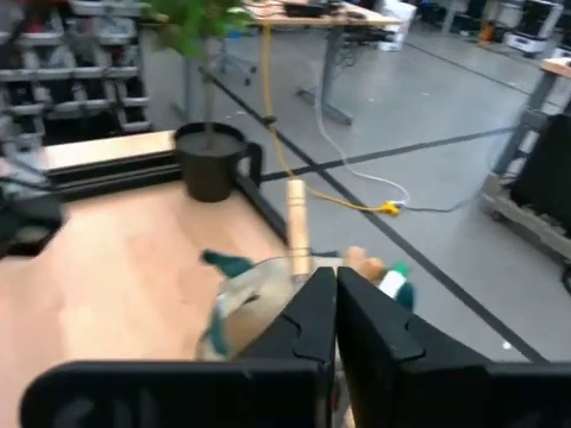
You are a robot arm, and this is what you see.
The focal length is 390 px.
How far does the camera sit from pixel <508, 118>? It's 3.66 m away.
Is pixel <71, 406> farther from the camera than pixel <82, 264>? No
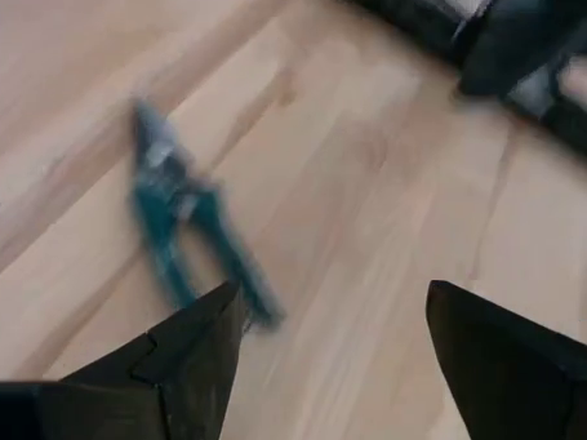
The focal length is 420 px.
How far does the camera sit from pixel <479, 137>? It's 0.38 m away.
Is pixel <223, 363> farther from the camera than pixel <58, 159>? No
